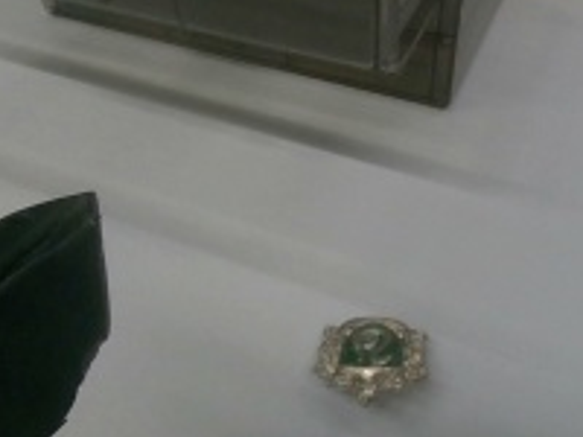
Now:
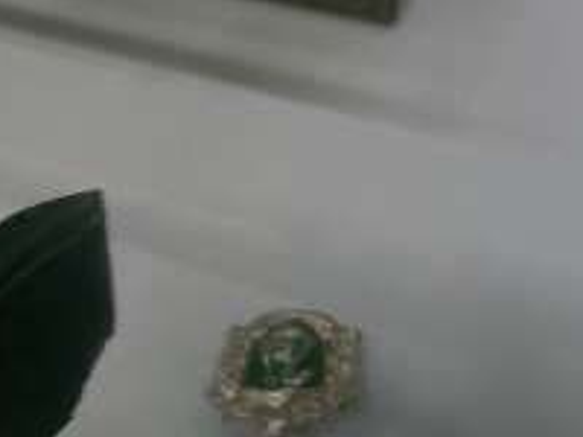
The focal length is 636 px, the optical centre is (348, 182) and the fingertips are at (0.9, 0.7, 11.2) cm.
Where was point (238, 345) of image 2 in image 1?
[334, 338]
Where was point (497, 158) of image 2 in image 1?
[533, 214]
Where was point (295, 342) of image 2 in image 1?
[378, 337]
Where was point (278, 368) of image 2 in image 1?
[367, 353]
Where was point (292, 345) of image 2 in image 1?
[376, 339]
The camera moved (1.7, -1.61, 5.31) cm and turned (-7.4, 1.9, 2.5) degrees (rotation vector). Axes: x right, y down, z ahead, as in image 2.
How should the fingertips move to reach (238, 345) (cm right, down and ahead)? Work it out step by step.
Same point in image 1: (334, 338)
Lens distortion: small
Corrected for the turn = (334, 338) rotated by (7.4, -1.9, -2.5) degrees = (318, 254)
Shift in y = 254 - 345 = -91 px
Pixels from centre = 254 - 182 = 72 px
Depth = (focal length * move down - pixels from centre * move ahead) / shift = (636 * (-1.61) - 72 * 5.31) / (-91) = (-1023.96 - 382.32) / (-91) = -1406.28 / (-91) = 15.5 cm
Right of the camera = (x - centre x) * depth / focal length = (238 - 348) * 15.5 / 636 = -2.7 cm
Down from the camera = (y - centre y) * depth / focal length = (345 - 182) * 15.5 / 636 = 4.0 cm
Offset = (right, down, depth) - fingertips = (-2.7, 4.0, 15.5) - (0.9, 0.7, 11.2) = (-3.6, 3.3, 4.3) cm
Between the fingers? no
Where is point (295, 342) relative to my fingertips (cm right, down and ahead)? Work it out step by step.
Same point in image 1: (378, 337)
Lens distortion: small
Corrected for the turn = (378, 337) rotated by (7.4, -1.9, -2.5) degrees = (361, 251)
Shift in y = 251 - 342 = -91 px
Pixels from centre = 251 - 182 = 69 px
Depth = (focal length * move down - pixels from centre * move ahead) / shift = (636 * (-1.61) - 69 * 5.31) / (-91) = (-1023.96 - 366.39) / (-91) = -1390.35 / (-91) = 15.3 cm
Right of the camera = (x - centre x) * depth / focal length = (295 - 348) * 15.3 / 636 = -1.3 cm
Down from the camera = (y - centre y) * depth / focal length = (342 - 182) * 15.3 / 636 = 3.8 cm
Offset = (right, down, depth) - fingertips = (-1.3, 3.8, 15.3) - (0.9, 0.7, 11.2) = (-2.2, 3.1, 4.1) cm
Between the fingers? no
